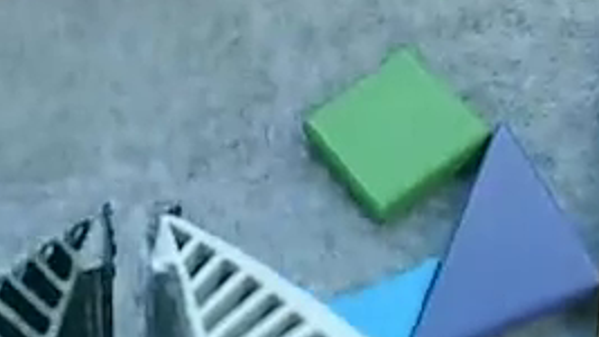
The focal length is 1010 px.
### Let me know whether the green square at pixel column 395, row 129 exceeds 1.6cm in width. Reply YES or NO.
YES.

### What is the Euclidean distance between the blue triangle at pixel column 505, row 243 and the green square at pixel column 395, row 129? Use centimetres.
Measured in 3D, the distance from the blue triangle at pixel column 505, row 243 to the green square at pixel column 395, row 129 is 3.8cm.

